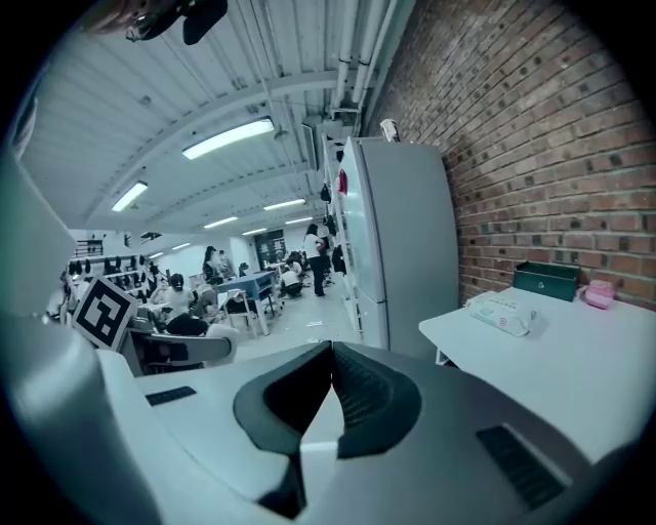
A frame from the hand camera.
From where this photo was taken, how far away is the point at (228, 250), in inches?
138.2 in
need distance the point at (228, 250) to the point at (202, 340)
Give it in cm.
419.0 cm
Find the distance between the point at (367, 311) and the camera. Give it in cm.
101.6 cm
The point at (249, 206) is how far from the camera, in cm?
352.2 cm
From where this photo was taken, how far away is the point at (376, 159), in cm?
69.3 cm
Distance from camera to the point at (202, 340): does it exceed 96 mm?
yep
